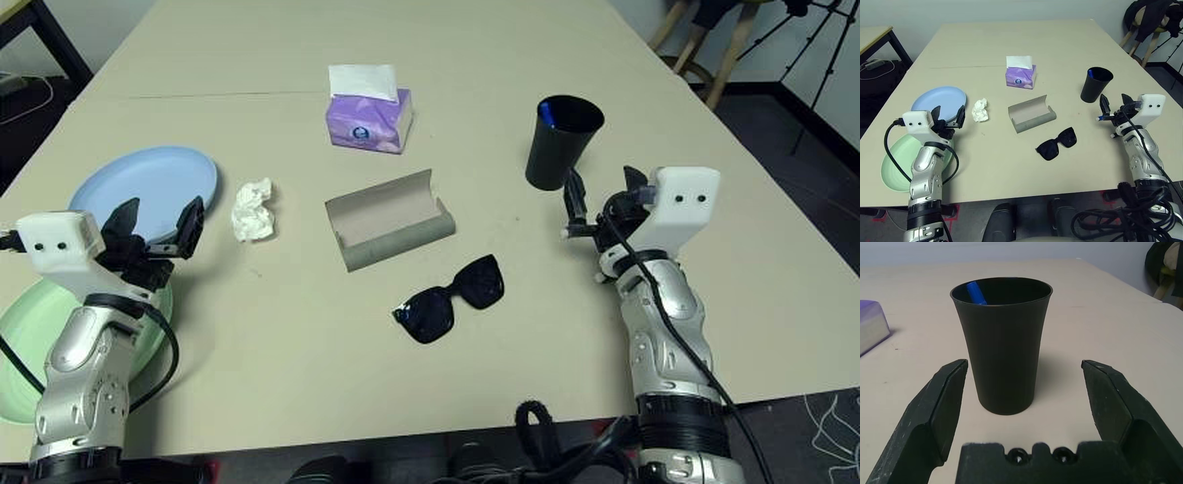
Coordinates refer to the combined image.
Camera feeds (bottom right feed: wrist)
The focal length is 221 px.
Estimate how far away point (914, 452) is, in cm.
7.2
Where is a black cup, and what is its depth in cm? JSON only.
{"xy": [1003, 341], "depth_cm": 17.1}
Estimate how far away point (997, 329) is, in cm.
16.3
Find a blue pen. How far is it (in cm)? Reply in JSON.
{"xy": [976, 293], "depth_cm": 20.2}
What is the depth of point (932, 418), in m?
0.078
